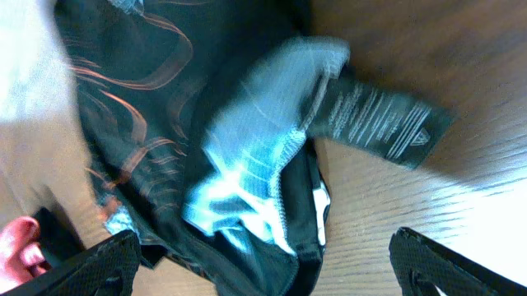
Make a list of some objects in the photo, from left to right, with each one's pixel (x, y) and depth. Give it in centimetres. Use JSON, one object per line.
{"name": "light blue cloth", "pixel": [249, 142], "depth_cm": 12.1}
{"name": "black clothing tag", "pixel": [400, 128], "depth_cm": 11.0}

